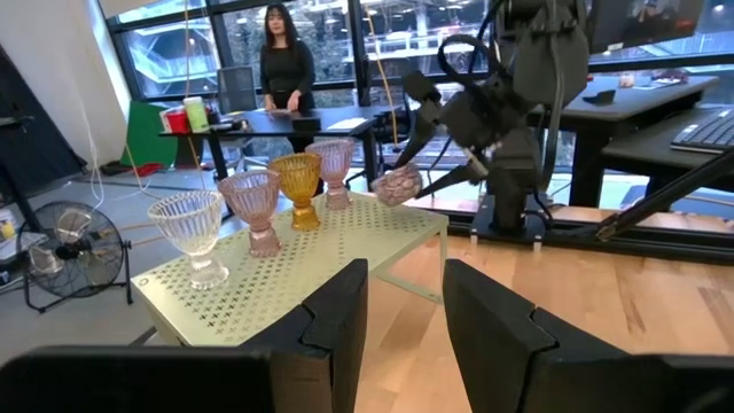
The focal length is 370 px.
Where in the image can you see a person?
(280,57)

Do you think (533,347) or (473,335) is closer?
(533,347)

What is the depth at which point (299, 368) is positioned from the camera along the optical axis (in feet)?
0.134

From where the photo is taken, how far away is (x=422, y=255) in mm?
665

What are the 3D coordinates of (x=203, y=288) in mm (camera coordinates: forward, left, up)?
(384, 173, -81)

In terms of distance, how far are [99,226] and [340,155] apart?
2.177m

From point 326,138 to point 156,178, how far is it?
314.1 centimetres

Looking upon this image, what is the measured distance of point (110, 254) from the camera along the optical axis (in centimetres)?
212.2

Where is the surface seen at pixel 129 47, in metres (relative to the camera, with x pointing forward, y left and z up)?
(4.397, 2.891, 1.948)

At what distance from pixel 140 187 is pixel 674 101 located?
453.6 cm

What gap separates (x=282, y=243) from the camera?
0.462 metres

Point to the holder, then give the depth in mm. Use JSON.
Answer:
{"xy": [398, 184], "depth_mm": 464}

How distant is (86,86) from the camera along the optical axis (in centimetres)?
437.8

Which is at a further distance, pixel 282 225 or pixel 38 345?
pixel 38 345

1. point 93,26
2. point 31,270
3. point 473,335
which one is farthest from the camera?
point 93,26

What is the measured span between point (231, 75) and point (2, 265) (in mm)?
2334

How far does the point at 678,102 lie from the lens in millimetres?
1079

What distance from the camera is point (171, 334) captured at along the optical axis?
14.47 inches

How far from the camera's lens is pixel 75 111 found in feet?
14.482
